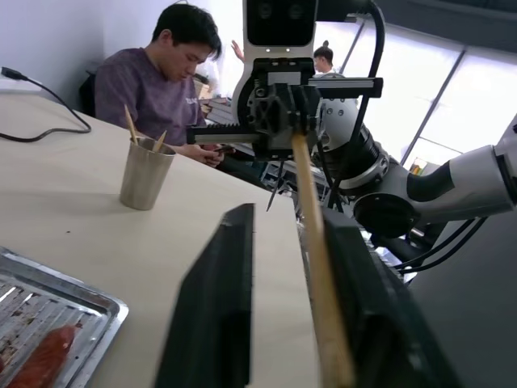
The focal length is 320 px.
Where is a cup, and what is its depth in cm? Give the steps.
Pixel: (148, 172)
Endpoints: (132, 208), (154, 140)
Span in pixels = √((154 − 132)² + (208 − 140)²) = 71 px
Real span ≈ 10.1 cm
Distance = focal length × real span ÷ span in pixels = 320 × 10.1 ÷ 71 = 45.5 cm
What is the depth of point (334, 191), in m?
0.322
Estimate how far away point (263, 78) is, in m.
0.206
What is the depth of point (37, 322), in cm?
21.4
